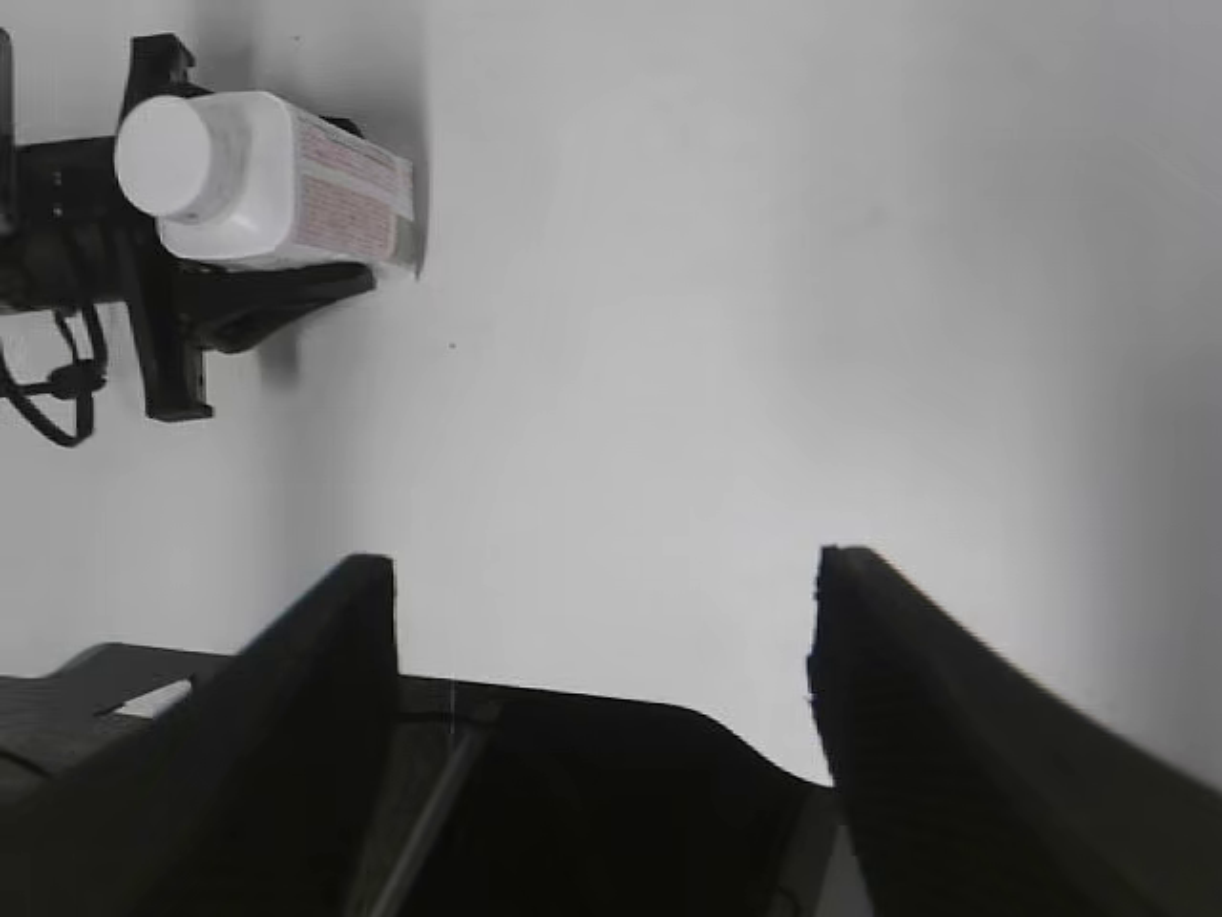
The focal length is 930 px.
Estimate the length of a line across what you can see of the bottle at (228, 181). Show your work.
Actual span: about 11.5 cm
Endpoints: (117, 180), (413, 183)
Span in the image = sqrt((413 - 117)^2 + (183 - 180)^2) = 296 px
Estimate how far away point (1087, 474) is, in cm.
33.4
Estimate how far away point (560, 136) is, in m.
0.397
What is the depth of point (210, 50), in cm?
45.7
